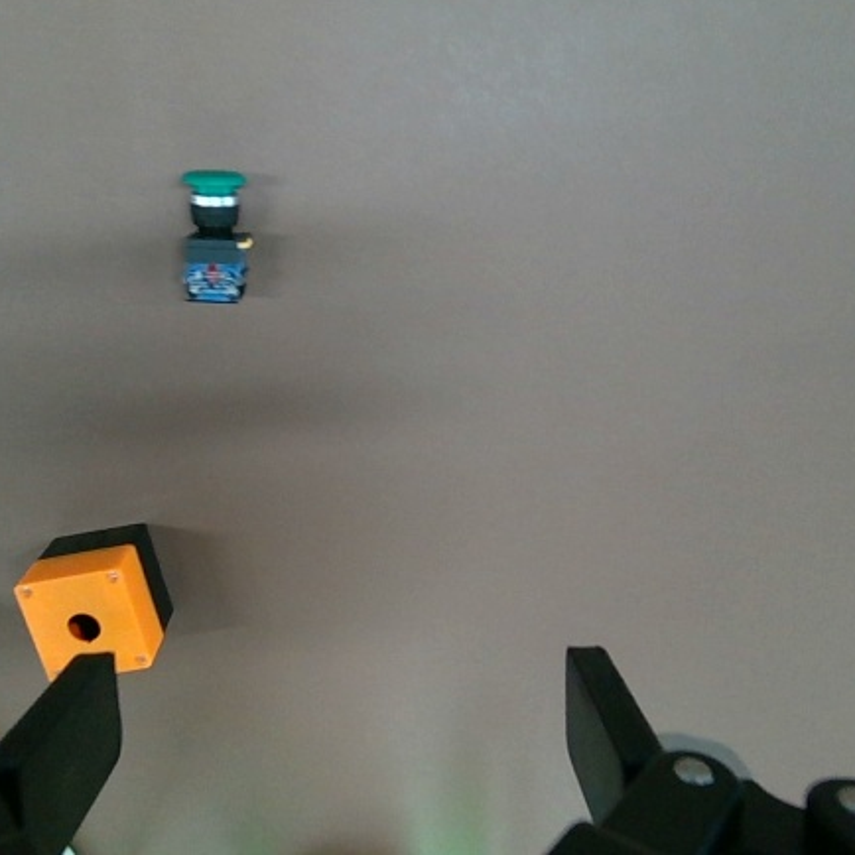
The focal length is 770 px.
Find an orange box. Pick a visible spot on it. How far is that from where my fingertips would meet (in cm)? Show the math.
Where the fingertips would meet: pixel (342, 663), depth ≈ 16.4 cm
Orange box: pixel (87, 603), depth ≈ 49.5 cm
Forward = object depth - fingertip depth = 49.5 - 16.4 = 33.1 cm
Right of the fingertips ≈ -18.8 cm
Down from the fingertips ≈ 8.3 cm
Total distance = √(forward² + right² + down²) = √(33.1² + (-18.8)² + 8.3²) = 39.0 cm
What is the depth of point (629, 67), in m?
0.459
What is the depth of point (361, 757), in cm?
61.6
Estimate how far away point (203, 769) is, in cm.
61.6
